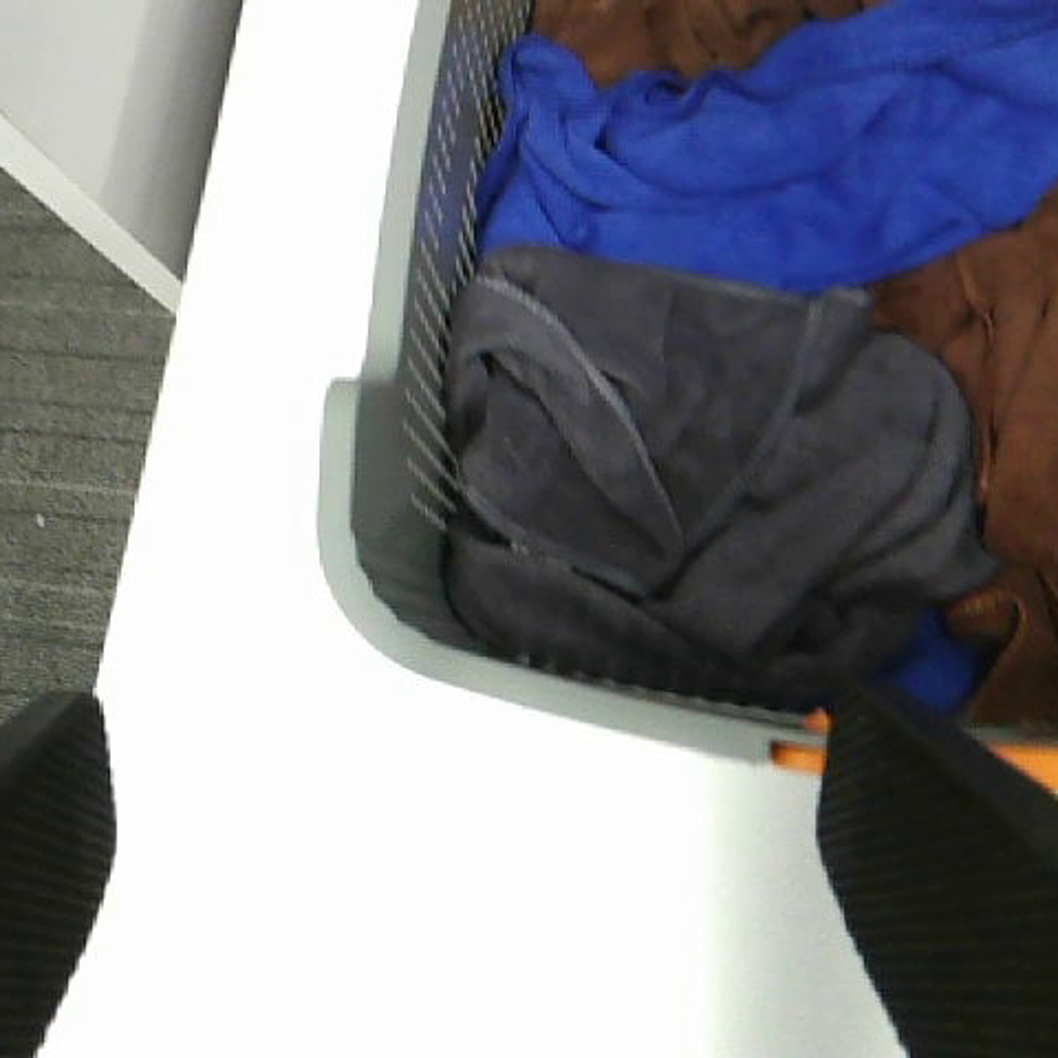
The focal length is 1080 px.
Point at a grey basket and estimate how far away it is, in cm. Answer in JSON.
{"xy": [371, 583], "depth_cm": 27.9}
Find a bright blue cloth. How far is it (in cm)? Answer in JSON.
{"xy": [801, 155], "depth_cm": 43.9}
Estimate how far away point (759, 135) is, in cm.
44.0
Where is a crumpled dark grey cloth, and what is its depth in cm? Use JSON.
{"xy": [713, 488], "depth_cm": 40.4}
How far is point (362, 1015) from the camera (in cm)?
43.7
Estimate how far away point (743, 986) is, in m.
0.419
